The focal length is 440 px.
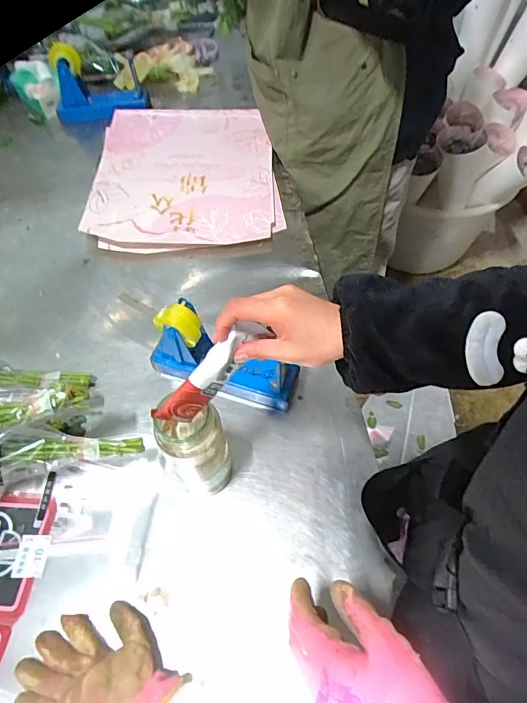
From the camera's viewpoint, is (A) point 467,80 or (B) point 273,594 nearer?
(B) point 273,594

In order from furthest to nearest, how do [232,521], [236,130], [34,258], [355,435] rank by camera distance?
[236,130], [34,258], [355,435], [232,521]

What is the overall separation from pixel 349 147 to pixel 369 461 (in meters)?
0.59

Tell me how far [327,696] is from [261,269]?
1.934 ft

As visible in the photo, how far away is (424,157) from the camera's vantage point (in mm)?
1237

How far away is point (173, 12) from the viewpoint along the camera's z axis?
101.2 centimetres

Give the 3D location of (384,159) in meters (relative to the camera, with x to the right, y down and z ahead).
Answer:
(0.232, -0.370, 0.855)

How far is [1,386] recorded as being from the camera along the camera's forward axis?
597 mm

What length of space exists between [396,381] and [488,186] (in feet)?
4.12

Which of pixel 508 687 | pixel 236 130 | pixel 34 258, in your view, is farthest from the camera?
pixel 236 130

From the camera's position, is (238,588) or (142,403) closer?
(238,588)

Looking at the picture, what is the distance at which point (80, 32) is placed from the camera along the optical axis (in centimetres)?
103.6

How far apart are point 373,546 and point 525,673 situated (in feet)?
0.95

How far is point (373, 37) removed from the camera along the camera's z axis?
28.42 inches

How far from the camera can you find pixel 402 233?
1.43 meters

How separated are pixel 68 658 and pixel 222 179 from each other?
773mm

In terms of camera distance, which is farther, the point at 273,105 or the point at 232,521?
the point at 273,105

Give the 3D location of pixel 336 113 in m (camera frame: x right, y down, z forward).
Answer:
(0.131, -0.424, 0.793)

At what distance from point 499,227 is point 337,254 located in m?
1.19

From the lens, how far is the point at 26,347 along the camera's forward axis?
0.68 meters

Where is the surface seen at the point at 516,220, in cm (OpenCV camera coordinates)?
(104.3, -53.9, 182.9)

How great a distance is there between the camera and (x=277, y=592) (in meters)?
0.50

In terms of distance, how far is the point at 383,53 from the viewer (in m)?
0.75
